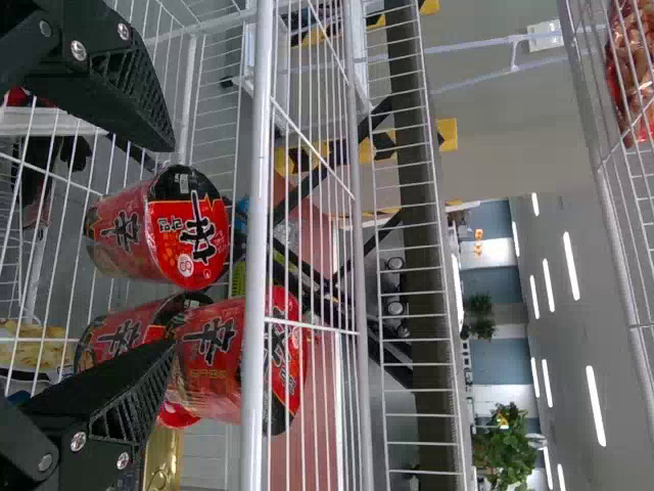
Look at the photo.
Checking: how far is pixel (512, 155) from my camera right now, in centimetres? About 174.5cm
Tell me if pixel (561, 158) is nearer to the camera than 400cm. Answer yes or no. Yes
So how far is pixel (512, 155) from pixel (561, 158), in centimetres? About 23.0cm
